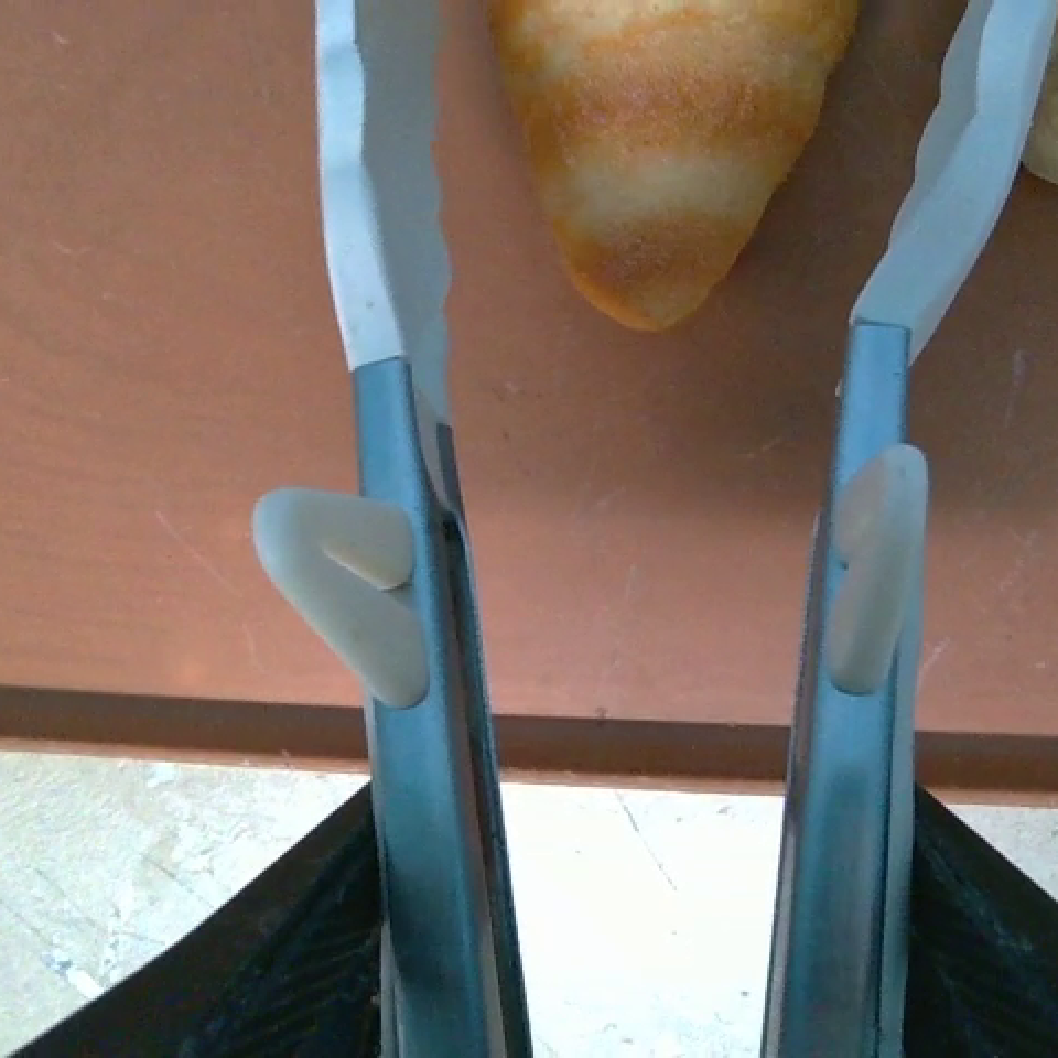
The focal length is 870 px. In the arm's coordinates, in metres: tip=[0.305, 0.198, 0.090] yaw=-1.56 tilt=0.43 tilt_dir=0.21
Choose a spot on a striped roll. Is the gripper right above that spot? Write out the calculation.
Striped roll: pixel (668, 133)
Where the gripper would land: (675, 662)
Offset right in the picture ≈ 0.002 m
Offset up in the picture ≈ 0.090 m
Picture right, in the arm's axes = (cos(yaw), sin(yaw)) = (cos(-1.56), sin(-1.56)) = (0.011, -1.000)
Picture up, in the arm's axes = (-sin(yaw), cos(yaw)) = (1.000, 0.011)
Move = offset right × picture right + offset up × picture up = 0.002 × (0.011, -1.000) + 0.090 × (1.000, 0.011) = (0.090, -0.001) m
Target = tip + move = (0.305, 0.198) + (0.090, -0.001) = (0.395, 0.197) m
Distance to move = √(0.090² + (-0.001)²) = 0.090 m
Lined up (within 0.02 m)? 0.090 ≥ 0.02, so no
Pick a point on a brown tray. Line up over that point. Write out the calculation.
Brown tray: pixel (142, 331)
Where the gripper would land: (675, 662)
Offset right in the picture ≈ -0.109 m
Offset up in the picture ≈ 0.069 m
Picture right, in the arm's axes = (cos(yaw), sin(yaw)) = (cos(-1.56), sin(-1.56)) = (0.011, -1.000)
Picture up, in the arm's axes = (-sin(yaw), cos(yaw)) = (1.000, 0.011)
Move = offset right × picture right + offset up × picture up = -0.109 × (0.011, -1.000) + 0.069 × (1.000, 0.011) = (0.068, 0.110) m
Target = tip + move = (0.305, 0.198) + (0.068, 0.110) = (0.373, 0.308) m
Distance to move = √(0.068² + 0.110²) = 0.129 m
Lined up before the move (within 0.02 m)? 0.129 ≥ 0.02, so no
